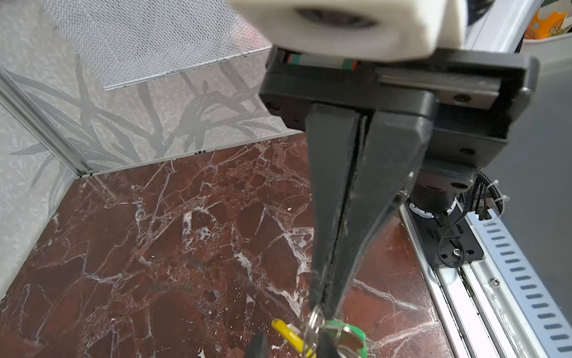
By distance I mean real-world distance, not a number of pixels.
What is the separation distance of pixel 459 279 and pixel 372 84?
1.172 ft

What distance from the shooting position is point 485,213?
41.1 cm

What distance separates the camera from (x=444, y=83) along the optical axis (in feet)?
0.336

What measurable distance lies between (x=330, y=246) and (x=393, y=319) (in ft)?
0.982

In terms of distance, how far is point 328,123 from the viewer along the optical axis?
0.108 m

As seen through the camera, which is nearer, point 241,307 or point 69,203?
point 241,307

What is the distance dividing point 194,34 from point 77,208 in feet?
1.425

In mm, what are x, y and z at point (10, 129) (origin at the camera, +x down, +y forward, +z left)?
(-98, 609, 587)

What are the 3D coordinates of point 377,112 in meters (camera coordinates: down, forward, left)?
(-0.023, 0.102, -0.034)

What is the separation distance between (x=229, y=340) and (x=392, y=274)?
9.39 inches

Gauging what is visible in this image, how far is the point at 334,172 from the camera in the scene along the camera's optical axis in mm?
108

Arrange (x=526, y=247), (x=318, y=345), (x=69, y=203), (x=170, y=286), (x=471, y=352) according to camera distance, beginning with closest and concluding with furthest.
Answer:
(x=318, y=345) < (x=471, y=352) < (x=526, y=247) < (x=170, y=286) < (x=69, y=203)

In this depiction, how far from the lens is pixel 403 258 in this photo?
39.2 centimetres

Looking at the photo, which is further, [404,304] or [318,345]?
[404,304]

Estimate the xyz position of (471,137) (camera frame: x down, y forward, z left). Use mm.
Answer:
(-16, 110, -75)

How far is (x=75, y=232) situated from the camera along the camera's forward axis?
1.874 ft

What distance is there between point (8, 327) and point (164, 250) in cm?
26.3

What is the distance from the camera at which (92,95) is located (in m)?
0.638

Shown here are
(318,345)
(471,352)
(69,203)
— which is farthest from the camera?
(69,203)

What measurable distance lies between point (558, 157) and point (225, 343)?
23.08 inches

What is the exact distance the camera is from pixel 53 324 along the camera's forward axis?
17.41 inches

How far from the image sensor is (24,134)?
2.084 feet

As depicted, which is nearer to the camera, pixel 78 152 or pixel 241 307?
pixel 241 307
